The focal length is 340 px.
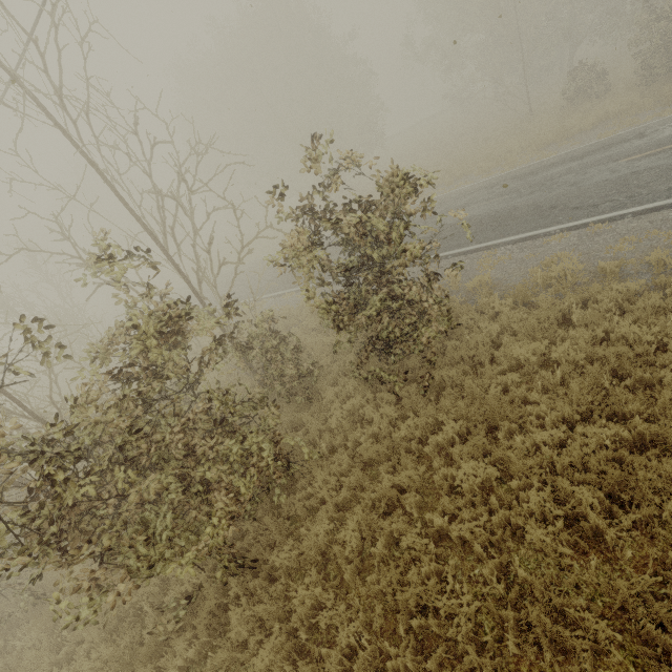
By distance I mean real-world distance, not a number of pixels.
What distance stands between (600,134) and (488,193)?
5355mm

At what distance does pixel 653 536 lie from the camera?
4.33 metres

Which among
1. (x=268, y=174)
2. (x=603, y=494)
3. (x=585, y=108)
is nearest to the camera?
(x=603, y=494)

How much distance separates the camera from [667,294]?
6949 mm

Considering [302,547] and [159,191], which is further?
[159,191]

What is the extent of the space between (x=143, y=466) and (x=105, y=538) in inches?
39.7

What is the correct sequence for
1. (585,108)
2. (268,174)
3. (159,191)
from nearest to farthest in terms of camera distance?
(159,191) → (585,108) → (268,174)

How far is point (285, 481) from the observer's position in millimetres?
6457

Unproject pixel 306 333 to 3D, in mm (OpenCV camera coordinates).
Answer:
(-1167, -102, 13102)

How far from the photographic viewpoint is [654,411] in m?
5.09

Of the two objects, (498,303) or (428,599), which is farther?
(498,303)

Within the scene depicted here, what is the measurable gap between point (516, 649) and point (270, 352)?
6.85m

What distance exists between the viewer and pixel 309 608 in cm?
535

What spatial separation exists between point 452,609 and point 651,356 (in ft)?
18.1

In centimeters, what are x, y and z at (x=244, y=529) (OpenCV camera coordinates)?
(-189, 398, 691)

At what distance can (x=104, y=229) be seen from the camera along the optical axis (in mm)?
4926

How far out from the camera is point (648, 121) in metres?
13.7

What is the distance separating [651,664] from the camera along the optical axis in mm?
3410

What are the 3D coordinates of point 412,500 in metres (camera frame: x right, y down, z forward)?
(1.33, 2.87, 5.86)

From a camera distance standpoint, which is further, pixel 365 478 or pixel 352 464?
pixel 352 464

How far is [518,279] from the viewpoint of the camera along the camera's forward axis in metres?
9.50
